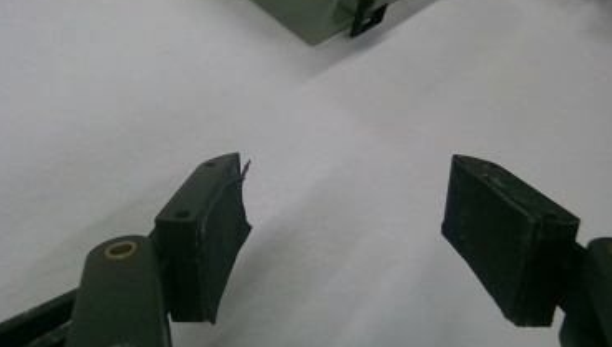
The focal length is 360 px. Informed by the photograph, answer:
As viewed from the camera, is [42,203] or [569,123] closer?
[42,203]

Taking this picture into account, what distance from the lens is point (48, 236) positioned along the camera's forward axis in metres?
0.12

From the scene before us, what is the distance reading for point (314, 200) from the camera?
0.488ft

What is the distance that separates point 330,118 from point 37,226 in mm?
124

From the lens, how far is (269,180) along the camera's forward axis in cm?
14.9

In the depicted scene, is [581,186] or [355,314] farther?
[581,186]

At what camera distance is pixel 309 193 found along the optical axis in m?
0.15

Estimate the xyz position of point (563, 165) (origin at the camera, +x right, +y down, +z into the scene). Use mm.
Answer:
(141, -5, 194)

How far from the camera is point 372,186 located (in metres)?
0.16

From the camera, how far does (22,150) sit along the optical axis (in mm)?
132

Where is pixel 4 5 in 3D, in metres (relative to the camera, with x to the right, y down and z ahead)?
(-0.139, -0.077, 0.167)

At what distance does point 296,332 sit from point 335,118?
9.8 cm

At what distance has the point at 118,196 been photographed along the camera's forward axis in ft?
0.43

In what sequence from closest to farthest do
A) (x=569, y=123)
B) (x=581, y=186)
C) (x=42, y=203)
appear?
(x=42, y=203)
(x=581, y=186)
(x=569, y=123)

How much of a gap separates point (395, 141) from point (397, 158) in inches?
0.40

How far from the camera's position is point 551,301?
0.235 feet

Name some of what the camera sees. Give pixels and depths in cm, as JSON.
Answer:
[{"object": "box", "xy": [314, 2], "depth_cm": 17.7}]

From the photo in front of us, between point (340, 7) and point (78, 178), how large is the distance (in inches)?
5.56
